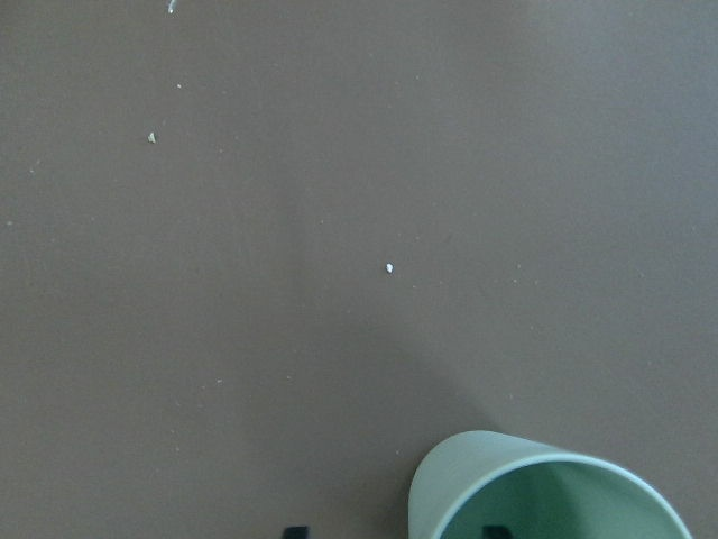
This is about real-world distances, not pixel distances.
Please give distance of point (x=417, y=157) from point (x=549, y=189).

6.0 cm

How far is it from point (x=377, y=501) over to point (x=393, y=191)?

13.0 cm

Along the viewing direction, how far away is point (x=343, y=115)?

22.9 cm

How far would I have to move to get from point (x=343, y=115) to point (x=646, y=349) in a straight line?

16.6 cm

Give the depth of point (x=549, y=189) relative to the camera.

23.0 cm

